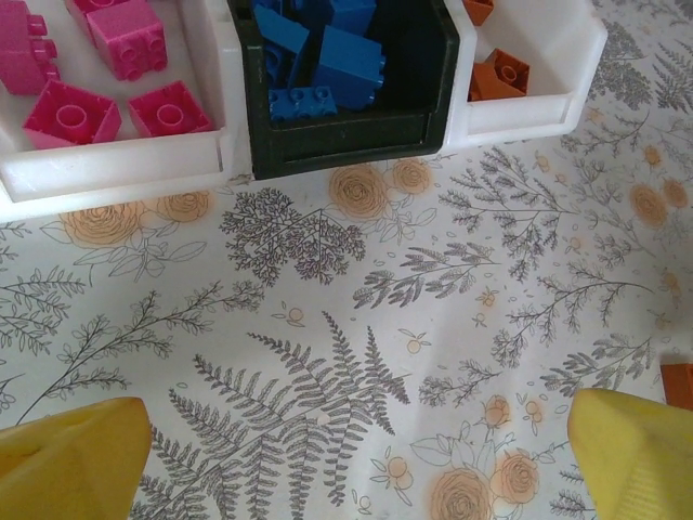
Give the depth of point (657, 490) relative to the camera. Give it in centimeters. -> 6.8 cm.
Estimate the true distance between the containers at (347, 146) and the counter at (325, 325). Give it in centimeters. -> 10.2 cm.
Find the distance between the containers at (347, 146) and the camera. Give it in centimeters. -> 23.8 cm.
